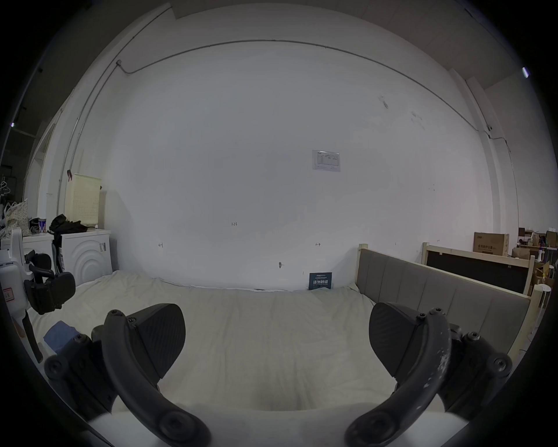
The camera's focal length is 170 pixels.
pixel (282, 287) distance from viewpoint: 117 centimeters
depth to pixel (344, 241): 120 centimeters
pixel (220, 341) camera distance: 51 centimeters
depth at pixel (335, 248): 120 centimeters
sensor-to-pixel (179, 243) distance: 113 centimeters
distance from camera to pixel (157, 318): 6 centimeters
